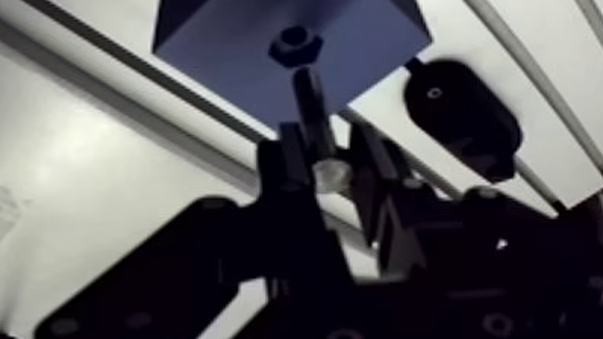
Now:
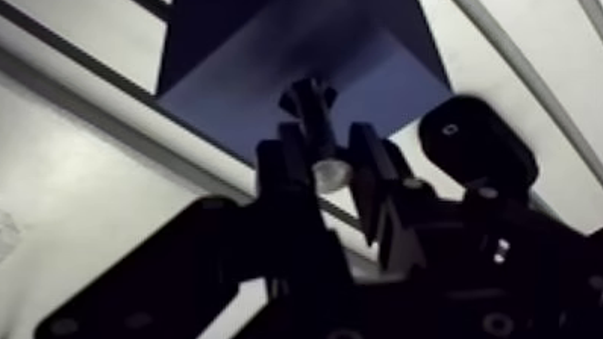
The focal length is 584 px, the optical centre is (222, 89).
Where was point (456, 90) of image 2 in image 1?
[438, 51]
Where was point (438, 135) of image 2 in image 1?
[423, 98]
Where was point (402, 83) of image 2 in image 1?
[383, 32]
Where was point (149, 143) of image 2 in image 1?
[144, 112]
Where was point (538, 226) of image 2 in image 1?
on the gripper
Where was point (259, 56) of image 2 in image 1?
[250, 6]
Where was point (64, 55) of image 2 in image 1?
[62, 25]
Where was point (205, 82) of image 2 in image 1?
[199, 32]
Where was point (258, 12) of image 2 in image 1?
out of view
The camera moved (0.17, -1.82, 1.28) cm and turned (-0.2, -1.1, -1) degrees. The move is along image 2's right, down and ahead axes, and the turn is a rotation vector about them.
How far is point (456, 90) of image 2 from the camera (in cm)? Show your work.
In image 1: (438, 51)
Lens distortion: too large to triangulate
Depth by eye: about 28.4 cm
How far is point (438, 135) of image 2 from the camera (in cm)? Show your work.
In image 1: (423, 98)
Lens distortion: too large to triangulate
Depth by eye: about 29.2 cm
